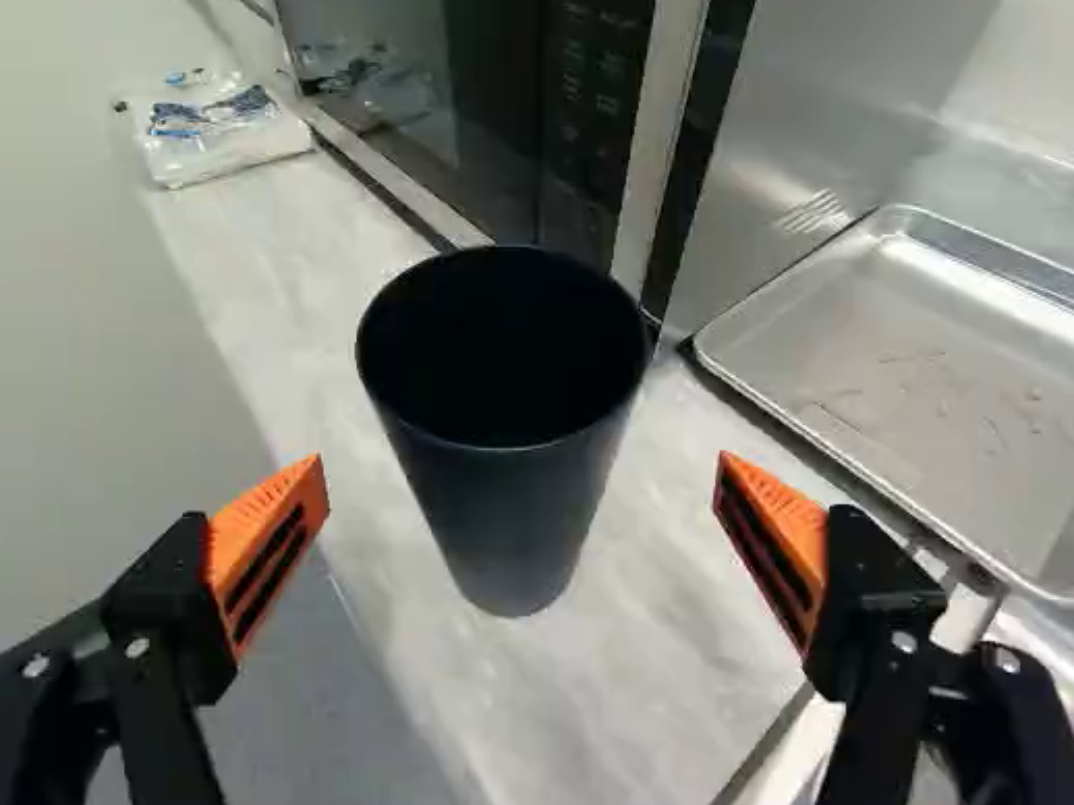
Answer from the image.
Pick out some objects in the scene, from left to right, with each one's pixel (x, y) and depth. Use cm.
- clear plastic bag: [185, 129], 54.8 cm
- black cup: [502, 382], 22.3 cm

